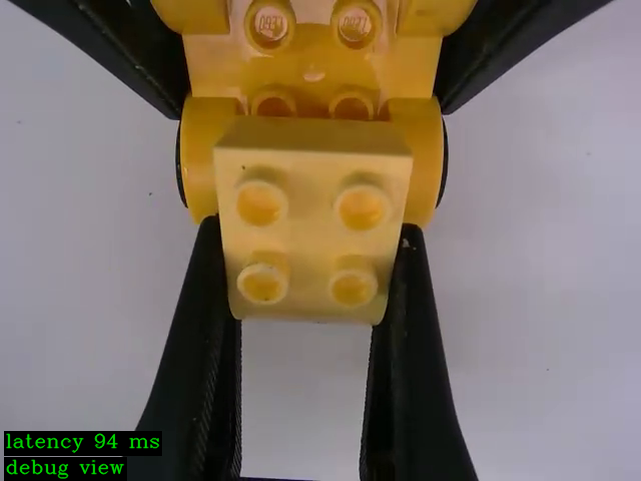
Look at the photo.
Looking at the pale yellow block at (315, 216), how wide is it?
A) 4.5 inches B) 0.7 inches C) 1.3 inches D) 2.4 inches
C) 1.3 inches
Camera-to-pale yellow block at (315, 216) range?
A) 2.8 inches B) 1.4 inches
A) 2.8 inches
